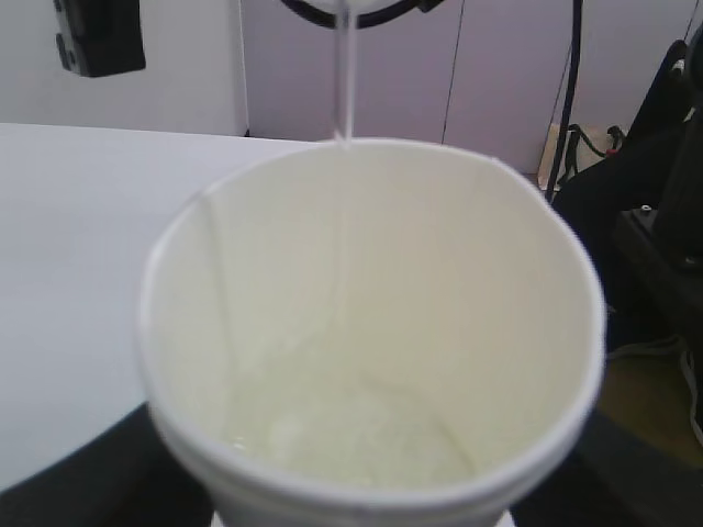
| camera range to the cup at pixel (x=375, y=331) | 143mm |
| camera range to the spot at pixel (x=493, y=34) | 1507mm |
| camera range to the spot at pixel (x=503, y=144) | 1688mm |
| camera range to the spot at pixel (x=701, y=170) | 271mm |
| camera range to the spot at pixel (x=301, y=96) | 1639mm |
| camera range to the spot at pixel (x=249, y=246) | 114mm |
